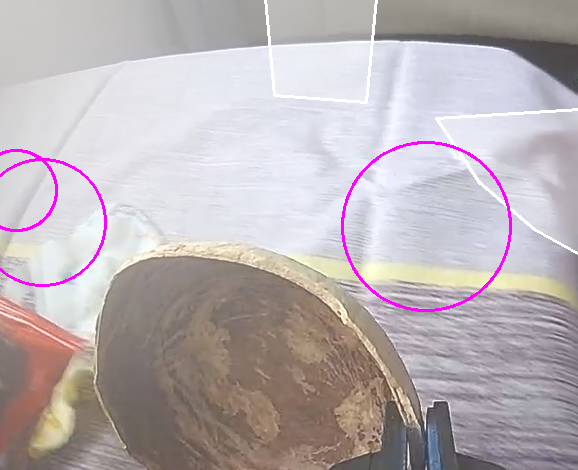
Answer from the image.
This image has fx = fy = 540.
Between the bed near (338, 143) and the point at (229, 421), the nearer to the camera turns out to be the point at (229, 421).
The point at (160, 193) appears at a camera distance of 335mm.
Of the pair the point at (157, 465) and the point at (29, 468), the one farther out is the point at (29, 468).
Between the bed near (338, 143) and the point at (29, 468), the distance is 258mm.
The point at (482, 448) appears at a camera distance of 198mm.
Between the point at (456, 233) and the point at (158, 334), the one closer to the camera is the point at (158, 334).
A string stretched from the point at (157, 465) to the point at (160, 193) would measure 205mm.
